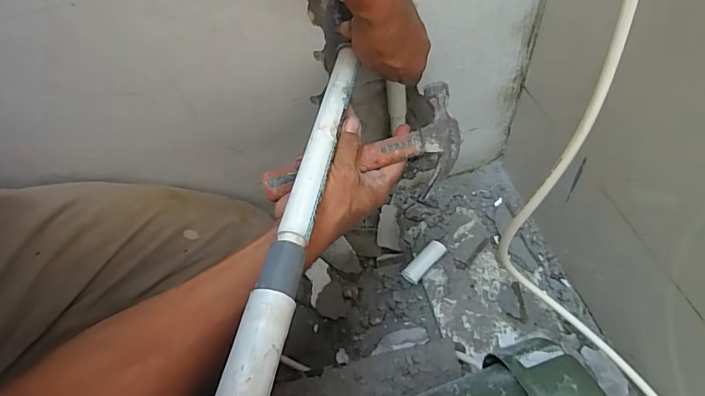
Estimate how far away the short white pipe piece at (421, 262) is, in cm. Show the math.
Opposite edges: (442, 243), (406, 281)
Actual size parallel to the image plane ≈ 7.7 cm
Size in the image = √((442 - 406)² + (281 - 243)²) = 52 px
Focal length ≈ 430 px
Distance from the camera = focal length · actual size / size in the image = 430 · 7.7 / 52 = 63.7 cm
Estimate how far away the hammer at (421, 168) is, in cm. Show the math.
Opposite edges: (269, 191), (445, 82)
Actual size parallel to the image plane ≈ 21.5 cm
Size in the image = √((445 - 269)² + (191 - 82)²) = 207 px
Distance from the camera = focal length · actual size / size in the image = 430 · 21.5 / 207 = 44.7 cm
